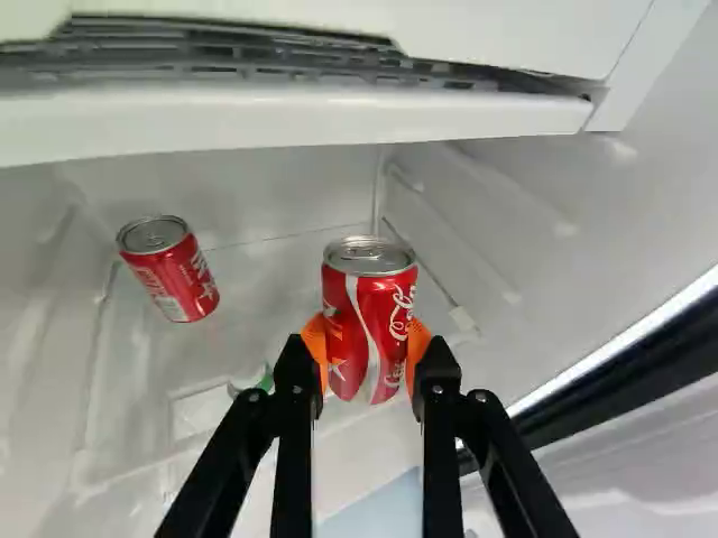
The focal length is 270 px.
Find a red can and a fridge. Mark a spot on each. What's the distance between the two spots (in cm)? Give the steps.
Red can: pixel (163, 254), depth ≈ 22.2 cm
Fridge: pixel (530, 142), depth ≈ 21.7 cm
Offset in the image plane ≈ 31.7 cm
Depth offset = 22.2 - 21.7 = 0.5 cm
Total distance = √(offset in the image plane² + depth offset²) = √(31.7² + 0.5²) = 31.7 cm
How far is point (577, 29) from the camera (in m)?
0.101
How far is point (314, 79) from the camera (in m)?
0.081
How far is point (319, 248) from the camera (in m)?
0.460
